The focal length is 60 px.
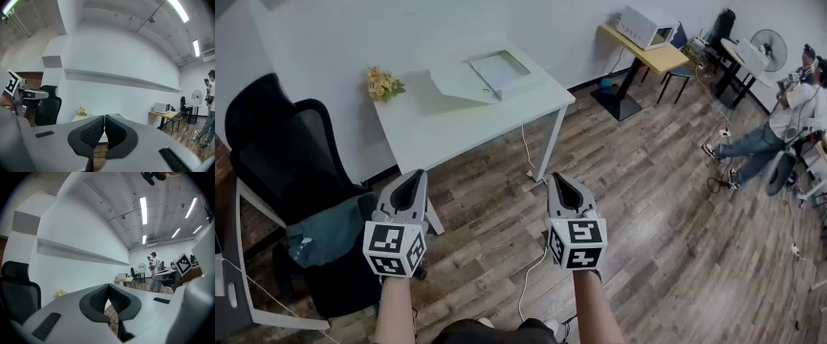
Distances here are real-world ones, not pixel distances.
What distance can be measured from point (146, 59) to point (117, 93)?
1.27 m

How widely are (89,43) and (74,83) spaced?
0.88 m

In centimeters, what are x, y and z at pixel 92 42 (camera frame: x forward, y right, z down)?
(103.7, -31.7, -90.7)

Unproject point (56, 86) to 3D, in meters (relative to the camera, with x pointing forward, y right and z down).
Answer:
(0.660, -0.727, 0.005)

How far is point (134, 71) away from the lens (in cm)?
114.5

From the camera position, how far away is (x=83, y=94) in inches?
39.73

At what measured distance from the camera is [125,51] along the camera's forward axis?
3.904 feet

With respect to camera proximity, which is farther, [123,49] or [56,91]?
[123,49]

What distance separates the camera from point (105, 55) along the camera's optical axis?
3.455 feet

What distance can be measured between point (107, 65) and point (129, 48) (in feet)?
2.73

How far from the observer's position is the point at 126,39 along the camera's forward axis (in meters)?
1.30

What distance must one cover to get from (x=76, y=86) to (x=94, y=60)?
0.58m

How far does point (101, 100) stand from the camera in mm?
1070

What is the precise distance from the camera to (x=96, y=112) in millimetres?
1013

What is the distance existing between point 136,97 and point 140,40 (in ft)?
5.94

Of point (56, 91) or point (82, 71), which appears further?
point (82, 71)

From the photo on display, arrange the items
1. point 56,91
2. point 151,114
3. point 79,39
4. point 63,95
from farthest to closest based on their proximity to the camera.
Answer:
point 151,114
point 79,39
point 63,95
point 56,91

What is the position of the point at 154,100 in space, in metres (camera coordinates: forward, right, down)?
(1.415, 1.393, 0.417)

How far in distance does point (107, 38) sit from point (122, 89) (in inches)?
50.00

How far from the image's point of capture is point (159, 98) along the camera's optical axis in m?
1.49

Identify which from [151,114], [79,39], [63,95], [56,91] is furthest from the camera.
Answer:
[151,114]

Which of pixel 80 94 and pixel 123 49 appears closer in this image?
pixel 80 94

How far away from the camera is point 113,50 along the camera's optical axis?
1118 mm
